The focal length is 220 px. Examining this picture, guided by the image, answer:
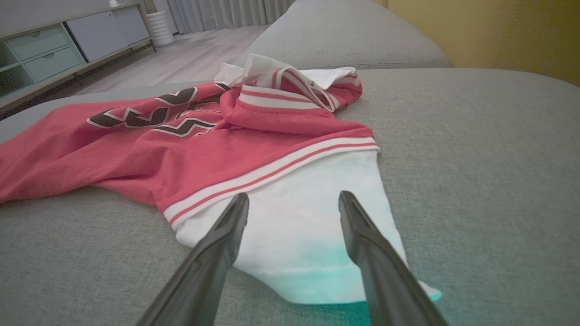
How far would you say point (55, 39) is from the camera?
5.131ft

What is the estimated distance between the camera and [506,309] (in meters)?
0.10

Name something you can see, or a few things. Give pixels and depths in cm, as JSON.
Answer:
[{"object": "cabinet", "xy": [67, 31], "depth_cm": 164.6}, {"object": "yellow backrest", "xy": [498, 31], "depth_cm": 39.7}, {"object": "white sleeve", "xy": [308, 213], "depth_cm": 14.4}]

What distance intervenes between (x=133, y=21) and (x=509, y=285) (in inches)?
128.32

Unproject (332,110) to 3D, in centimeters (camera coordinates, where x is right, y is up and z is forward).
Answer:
(4.1, 6.8, 21.5)

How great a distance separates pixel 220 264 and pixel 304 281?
5.4cm

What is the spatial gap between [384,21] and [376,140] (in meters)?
0.71

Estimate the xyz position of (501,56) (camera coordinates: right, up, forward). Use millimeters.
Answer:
(406, 239, 408)

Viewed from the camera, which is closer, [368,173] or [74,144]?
[368,173]

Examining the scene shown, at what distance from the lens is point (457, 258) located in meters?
0.12

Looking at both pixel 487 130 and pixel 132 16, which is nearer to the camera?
pixel 487 130

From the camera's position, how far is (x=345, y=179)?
0.526 feet

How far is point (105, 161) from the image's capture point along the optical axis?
0.617ft

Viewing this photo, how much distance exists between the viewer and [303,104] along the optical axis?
0.660ft

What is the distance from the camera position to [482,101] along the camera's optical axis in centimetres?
23.3

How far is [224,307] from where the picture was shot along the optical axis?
4.57 inches

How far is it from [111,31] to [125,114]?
2.71m

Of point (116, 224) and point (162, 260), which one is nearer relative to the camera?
point (162, 260)
